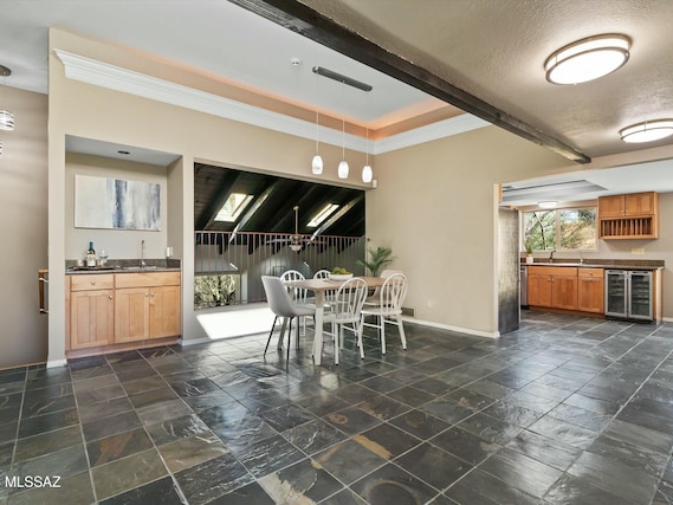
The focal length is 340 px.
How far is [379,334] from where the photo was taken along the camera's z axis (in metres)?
4.88

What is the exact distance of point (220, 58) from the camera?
153 inches

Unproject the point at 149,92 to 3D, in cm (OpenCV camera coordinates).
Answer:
(-219, -187, 393)

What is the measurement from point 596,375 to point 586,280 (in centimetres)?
364

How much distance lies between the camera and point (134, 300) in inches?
159

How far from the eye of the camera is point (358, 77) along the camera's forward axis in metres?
4.29

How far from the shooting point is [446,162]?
203 inches

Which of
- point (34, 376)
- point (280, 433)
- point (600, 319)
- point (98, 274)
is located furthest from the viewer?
point (600, 319)

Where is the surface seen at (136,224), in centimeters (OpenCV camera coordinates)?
(-270, -38, 453)

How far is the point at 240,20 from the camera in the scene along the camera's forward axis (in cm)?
320

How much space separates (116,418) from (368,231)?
15.9 feet

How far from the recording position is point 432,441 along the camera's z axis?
208cm

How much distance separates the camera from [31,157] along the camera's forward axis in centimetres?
407

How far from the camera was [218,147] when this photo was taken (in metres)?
4.45

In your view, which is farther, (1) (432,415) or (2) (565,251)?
(2) (565,251)

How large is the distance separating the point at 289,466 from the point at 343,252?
19.0ft

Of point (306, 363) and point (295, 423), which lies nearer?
point (295, 423)

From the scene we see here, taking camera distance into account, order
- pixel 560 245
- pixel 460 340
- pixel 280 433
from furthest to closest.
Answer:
pixel 560 245 > pixel 460 340 > pixel 280 433

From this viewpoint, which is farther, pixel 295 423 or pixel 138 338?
pixel 138 338

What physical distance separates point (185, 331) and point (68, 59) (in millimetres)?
3188

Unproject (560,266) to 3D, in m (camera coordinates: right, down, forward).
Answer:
(4.30, 0.27, 6.47)

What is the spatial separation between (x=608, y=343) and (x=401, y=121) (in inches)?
175

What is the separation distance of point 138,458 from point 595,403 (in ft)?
10.6
